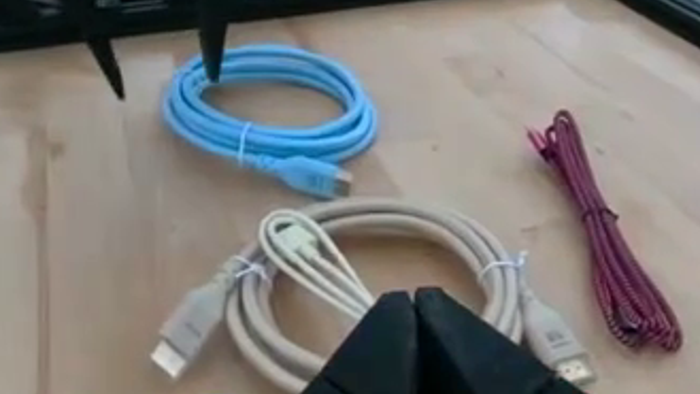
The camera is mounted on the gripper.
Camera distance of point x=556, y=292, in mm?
323 millimetres

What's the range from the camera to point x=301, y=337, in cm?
29.3 centimetres

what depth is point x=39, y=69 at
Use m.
0.493 metres

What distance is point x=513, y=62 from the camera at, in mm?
518 millimetres

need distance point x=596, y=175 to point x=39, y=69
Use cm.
38.9 centimetres

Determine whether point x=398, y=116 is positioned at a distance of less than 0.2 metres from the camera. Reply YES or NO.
NO

